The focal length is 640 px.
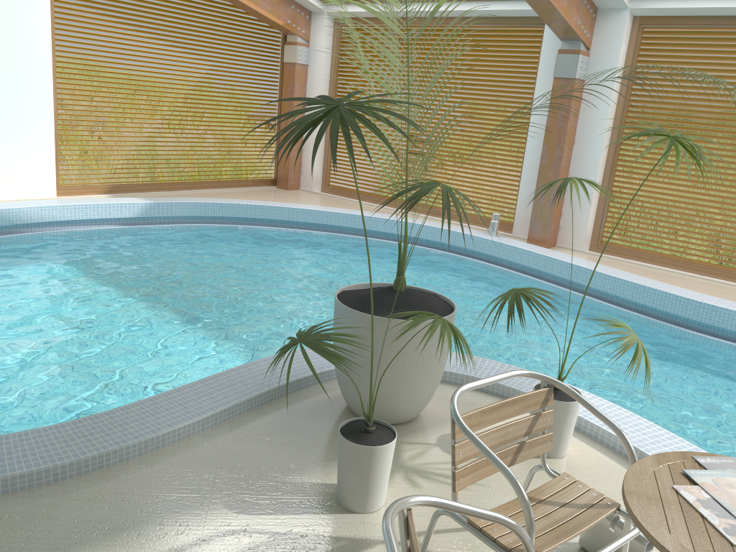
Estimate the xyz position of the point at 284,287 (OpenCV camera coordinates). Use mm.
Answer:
(-854, 122, 6560)

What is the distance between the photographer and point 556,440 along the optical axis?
127 inches

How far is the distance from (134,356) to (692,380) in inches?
172

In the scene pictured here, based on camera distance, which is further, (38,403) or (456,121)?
(456,121)

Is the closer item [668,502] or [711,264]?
[668,502]

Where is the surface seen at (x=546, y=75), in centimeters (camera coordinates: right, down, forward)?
(238, -267, 850)

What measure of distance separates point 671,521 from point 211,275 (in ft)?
18.7

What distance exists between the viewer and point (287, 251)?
8.11 meters

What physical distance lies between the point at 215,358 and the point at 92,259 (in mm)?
2979

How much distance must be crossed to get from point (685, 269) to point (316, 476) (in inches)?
262

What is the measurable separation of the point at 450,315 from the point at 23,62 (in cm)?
719

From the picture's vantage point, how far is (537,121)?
8664 mm

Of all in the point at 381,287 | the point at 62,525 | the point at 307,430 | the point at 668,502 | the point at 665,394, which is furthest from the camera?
the point at 665,394

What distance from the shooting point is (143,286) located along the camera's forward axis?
6.16 m

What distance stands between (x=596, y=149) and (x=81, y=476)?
734 cm

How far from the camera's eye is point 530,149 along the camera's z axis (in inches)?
346

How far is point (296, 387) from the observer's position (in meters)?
3.69

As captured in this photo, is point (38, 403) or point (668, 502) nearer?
point (668, 502)

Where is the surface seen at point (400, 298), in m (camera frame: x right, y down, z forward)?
(0.17, 0.12, 3.32)

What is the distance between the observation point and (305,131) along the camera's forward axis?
2.06m

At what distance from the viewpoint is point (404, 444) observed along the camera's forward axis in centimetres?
324

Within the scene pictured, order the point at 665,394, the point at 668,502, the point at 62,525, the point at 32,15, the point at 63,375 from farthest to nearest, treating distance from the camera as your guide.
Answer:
the point at 32,15 > the point at 665,394 > the point at 63,375 > the point at 62,525 > the point at 668,502

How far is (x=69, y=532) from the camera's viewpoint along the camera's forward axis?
2384mm
